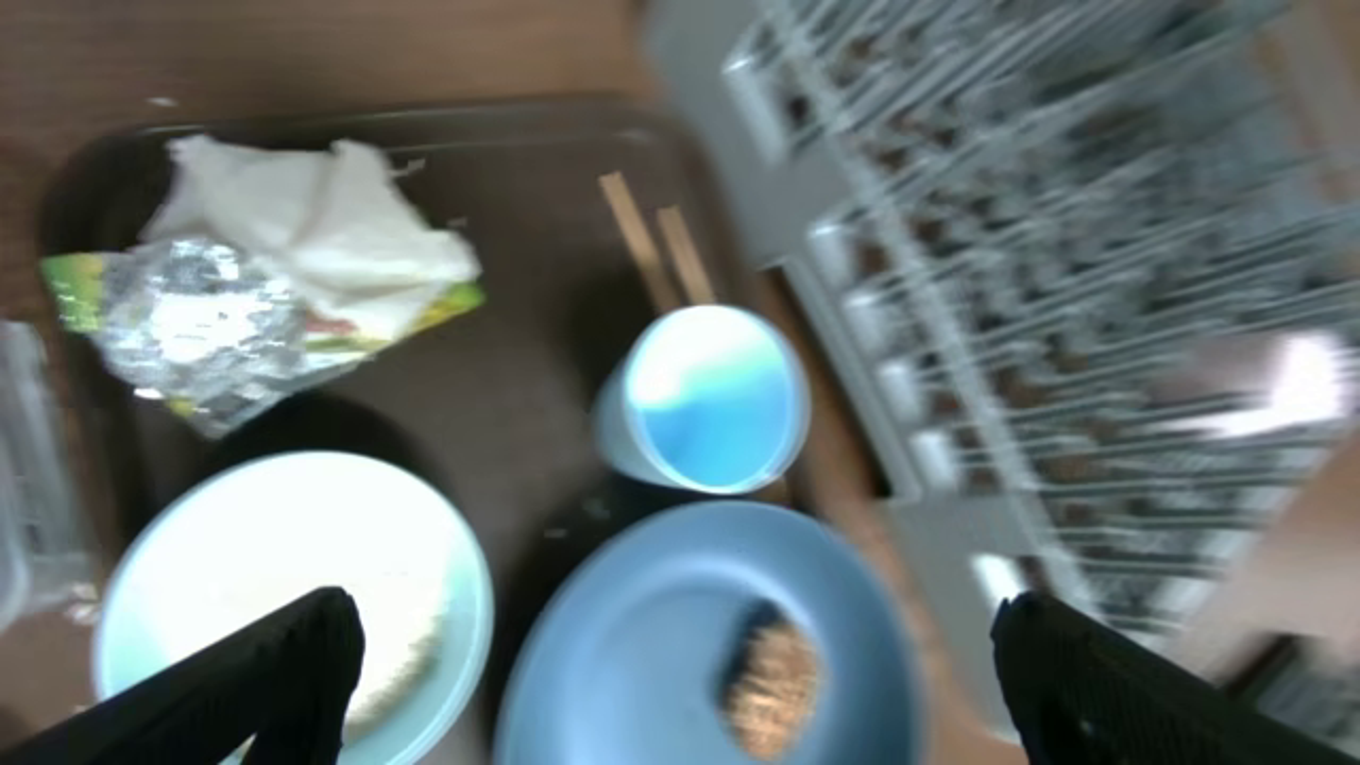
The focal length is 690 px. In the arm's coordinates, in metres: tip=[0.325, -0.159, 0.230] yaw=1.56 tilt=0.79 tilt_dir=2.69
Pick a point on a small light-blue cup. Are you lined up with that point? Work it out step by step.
Small light-blue cup: at (702, 406)
Spot straight below the gripper: (482, 579)
Error right in the image: about 0.098 m
Error up in the image: about 0.079 m
Image right, in the arm's axes = (cos(yaw), sin(yaw)) = (cos(1.56), sin(1.56)) = (0.011, 1.000)
Image up, in the arm's axes = (-sin(yaw), cos(yaw)) = (-1.000, 0.011)
Move = error right * image right + error up * image up = 0.098 * (0.011, 1.000) + 0.079 * (-1.000, 0.011) = (-0.078, 0.099) m
Target = tip + move = (0.325, -0.159) + (-0.078, 0.099) = (0.247, -0.060) m
Distance to move = sqrt((-0.078)^2 + 0.099^2) = 0.126 m
Lined up (within 0.02 m)? 0.126 >= 0.02, so no
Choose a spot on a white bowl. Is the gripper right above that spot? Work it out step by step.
White bowl: at (270, 500)
Spot straight below the gripper: (482, 579)
Error right in the image: about -0.076 m
Error up in the image: about 0.027 m
Image right, in the arm's axes = (cos(yaw), sin(yaw)) = (cos(1.56), sin(1.56)) = (0.011, 1.000)
Image up, in the arm's axes = (-sin(yaw), cos(yaw)) = (-1.000, 0.011)
Move = error right * image right + error up * image up = -0.076 * (0.011, 1.000) + 0.027 * (-1.000, 0.011) = (-0.028, -0.076) m
Target = tip + move = (0.325, -0.159) + (-0.028, -0.076) = (0.297, -0.235) m
Distance to move = sqrt((-0.028)^2 + (-0.076)^2) = 0.081 m
Lined up (within 0.02 m)? 0.081 >= 0.02, so no
